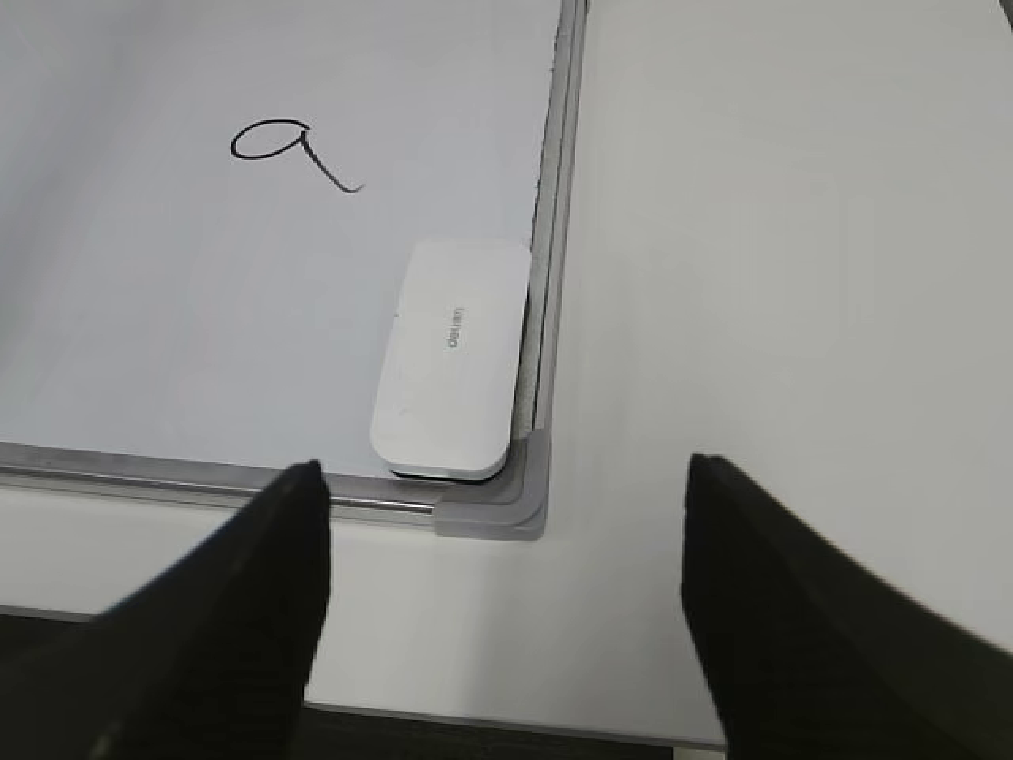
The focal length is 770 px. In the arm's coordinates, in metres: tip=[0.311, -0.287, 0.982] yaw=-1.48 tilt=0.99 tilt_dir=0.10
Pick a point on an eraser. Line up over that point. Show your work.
Eraser: at (451, 357)
Going straight down, the gripper lands at: (497, 709)
Error right in the picture ≈ -0.020 m
Error up in the picture ≈ 0.147 m
Picture right, in the arm's axes = (cos(yaw), sin(yaw)) = (cos(-1.48), sin(-1.48)) = (0.091, -0.996)
Picture up, in the arm's axes = (-sin(yaw), cos(yaw)) = (0.996, 0.091)
Move = error right × picture right + error up × picture up = -0.020 × (0.091, -0.996) + 0.147 × (0.996, 0.091) = (0.145, 0.033) m
New position = tip + move = (0.311, -0.287) + (0.145, 0.033) = (0.456, -0.254) m
Length of the move = √(0.145² + 0.033²) = 0.149 m
Lined up before moving (within 0.02 m)? 0.149 ≥ 0.02, so no
